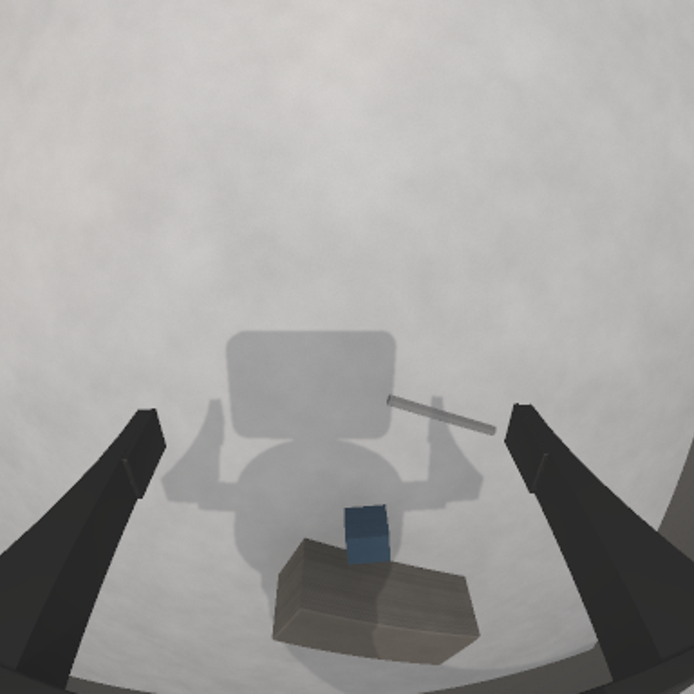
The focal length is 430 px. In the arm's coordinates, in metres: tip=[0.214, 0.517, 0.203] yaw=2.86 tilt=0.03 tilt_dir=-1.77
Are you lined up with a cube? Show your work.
Cube: at (367, 534)
Spot straight below the gripper: (334, 305)
Error right in the image ≈ 0.019 m
Error up in the image ≈ -0.141 m
Image right, in the arm's axes = (cos(yaw), sin(yaw)) = (cos(2.86), sin(2.86)) = (-0.961, 0.278)
Image up, in the arm's axes = (-sin(yaw), cos(yaw)) = (-0.278, -0.961)
Move = error right × image right + error up × image up = 0.019 × (-0.961, 0.278) + (-0.141) × (-0.278, -0.961) = (0.021, 0.141) m
Target = tip + move = (0.214, 0.517) + (0.021, 0.141) = (0.235, 0.658) m
Distance to move = √(0.021² + 0.141²) = 0.143 m
Lined up (within 0.02 m)? 0.143 ≥ 0.02, so no
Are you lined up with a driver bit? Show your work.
Driver bit: at (440, 414)
Spot straight below the gripper: (334, 305)
Error right in the image ≈ 0.059 m
Error up in the image ≈ -0.064 m
Image right, in the arm's axes = (cos(yaw), sin(yaw)) = (cos(2.86), sin(2.86)) = (-0.961, 0.278)
Image up, in the arm's axes = (-sin(yaw), cos(yaw)) = (-0.278, -0.961)
Move = error right × image right + error up × image up = 0.059 × (-0.961, 0.278) + (-0.064) × (-0.278, -0.961) = (-0.039, 0.078) m
Target = tip + move = (0.214, 0.517) + (-0.039, 0.078) = (0.175, 0.595) m
Distance to move = √((-0.039)² + 0.078²) = 0.087 m
Lined up (within 0.02 m)? 0.087 ≥ 0.02, so no
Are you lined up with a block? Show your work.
Block: at (371, 608)
Spot straight below the gripper: (334, 305)
Error right in the image ≈ 0.022 m
Error up in the image ≈ -0.196 m
Image right, in the arm's axes = (cos(yaw), sin(yaw)) = (cos(2.86), sin(2.86)) = (-0.961, 0.278)
Image up, in the arm's axes = (-sin(yaw), cos(yaw)) = (-0.278, -0.961)
Move = error right × image right + error up × image up = 0.022 × (-0.961, 0.278) + (-0.196) × (-0.278, -0.961) = (0.033, 0.194) m
Target = tip + move = (0.214, 0.517) + (0.033, 0.194) = (0.247, 0.711) m
Distance to move = √(0.033² + 0.194²) = 0.197 m
Lined up (within 0.02 m)? 0.197 ≥ 0.02, so no
